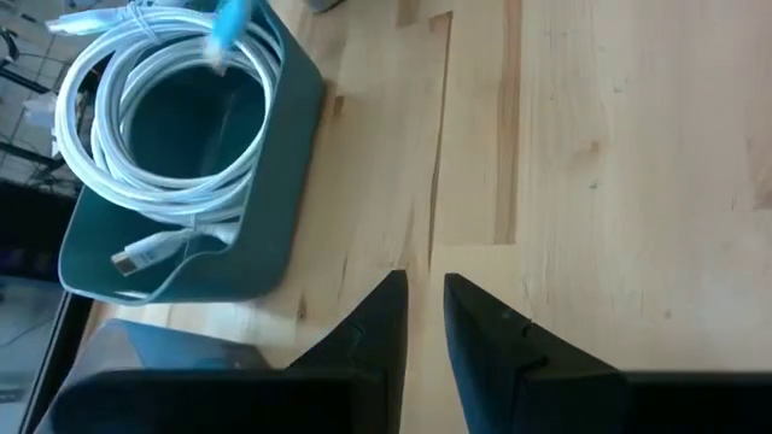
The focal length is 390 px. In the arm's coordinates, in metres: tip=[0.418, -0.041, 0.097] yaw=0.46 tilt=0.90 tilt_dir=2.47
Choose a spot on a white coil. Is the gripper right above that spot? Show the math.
White coil: at (158, 133)
Where the gripper would land: (499, 333)
Error right in the image ≈ -0.232 m
Error up in the image ≈ 0.161 m
Image right, in the arm's axes = (cos(yaw), sin(yaw)) = (cos(0.46), sin(0.46)) = (0.896, 0.444)
Image up, in the arm's axes = (-sin(yaw), cos(yaw)) = (-0.444, 0.896)
Move = error right × image right + error up × image up = -0.232 × (0.896, 0.444) + 0.161 × (-0.444, 0.896) = (-0.279, 0.041) m
Target = tip + move = (0.418, -0.041) + (-0.279, 0.041) = (0.139, 0.000) m
Distance to move = √((-0.279)² + 0.041²) = 0.282 m
Lined up (within 0.02 m)? 0.282 ≥ 0.02, so no
